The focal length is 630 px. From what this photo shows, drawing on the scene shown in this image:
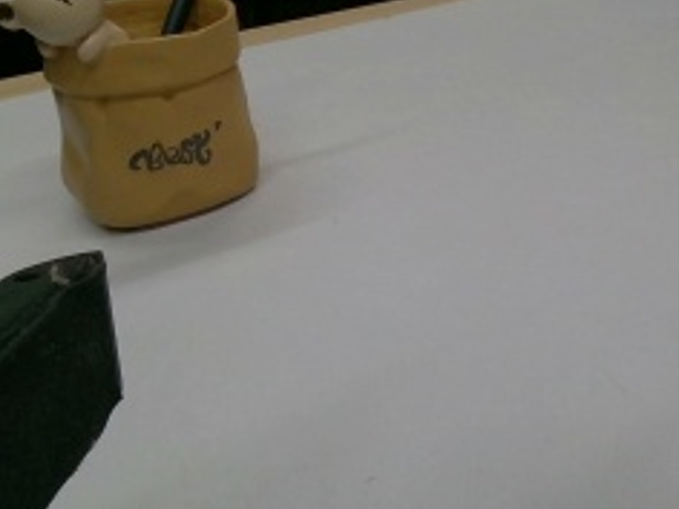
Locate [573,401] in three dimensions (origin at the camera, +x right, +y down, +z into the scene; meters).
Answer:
(0.070, 0.044, 0.182)

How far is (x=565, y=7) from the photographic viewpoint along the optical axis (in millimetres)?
477

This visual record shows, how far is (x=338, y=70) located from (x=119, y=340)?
24.7cm

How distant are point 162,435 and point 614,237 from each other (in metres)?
0.18

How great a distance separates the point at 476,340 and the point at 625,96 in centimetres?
21.9

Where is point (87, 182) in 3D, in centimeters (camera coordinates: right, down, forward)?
(-10.1, -2.9, 25.9)

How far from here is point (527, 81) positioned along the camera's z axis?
1.213 feet

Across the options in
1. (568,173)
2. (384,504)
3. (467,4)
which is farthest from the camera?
(467,4)

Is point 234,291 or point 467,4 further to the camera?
point 467,4

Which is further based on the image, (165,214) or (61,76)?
(165,214)

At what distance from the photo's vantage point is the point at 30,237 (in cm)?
27.4

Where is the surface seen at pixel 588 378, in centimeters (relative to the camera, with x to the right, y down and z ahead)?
(7.8, 3.9, 18.9)

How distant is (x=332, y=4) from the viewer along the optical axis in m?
1.27

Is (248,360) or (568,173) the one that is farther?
(568,173)

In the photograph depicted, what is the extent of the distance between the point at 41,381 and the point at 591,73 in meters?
0.38

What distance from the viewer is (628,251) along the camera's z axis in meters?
0.24

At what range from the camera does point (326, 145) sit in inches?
12.71

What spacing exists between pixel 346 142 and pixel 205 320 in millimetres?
138

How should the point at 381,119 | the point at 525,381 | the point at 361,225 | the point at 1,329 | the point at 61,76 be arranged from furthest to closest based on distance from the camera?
the point at 381,119, the point at 361,225, the point at 61,76, the point at 525,381, the point at 1,329

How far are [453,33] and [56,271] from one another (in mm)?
413

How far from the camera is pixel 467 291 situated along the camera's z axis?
0.23 m

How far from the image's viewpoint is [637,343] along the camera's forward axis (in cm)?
19.8

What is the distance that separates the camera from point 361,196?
0.28 meters
